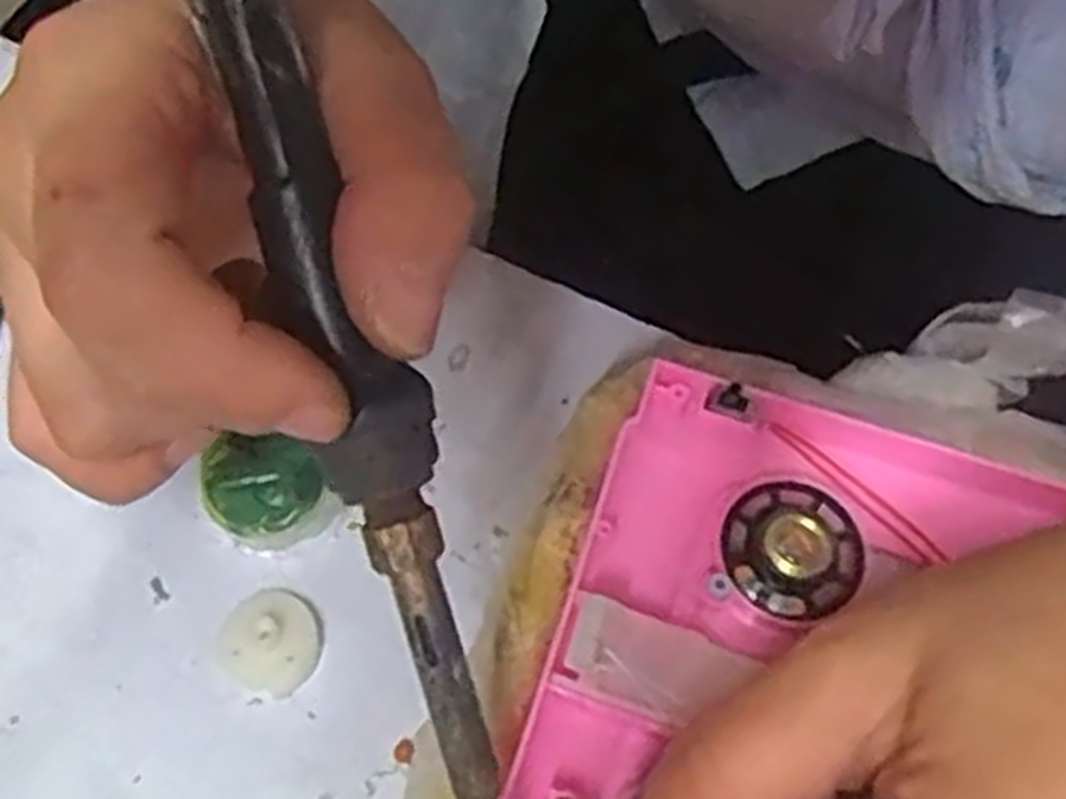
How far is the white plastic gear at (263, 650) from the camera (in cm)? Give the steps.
Edges: (269, 588), (269, 698)
True size ~ 2.6 cm
Size in the image = 698 - 588 = 110 px
Focal length ~ 1130 px
Distance from the camera = focal length * true size / size in the image = 1130 * 2.6 / 110 = 26.7 cm
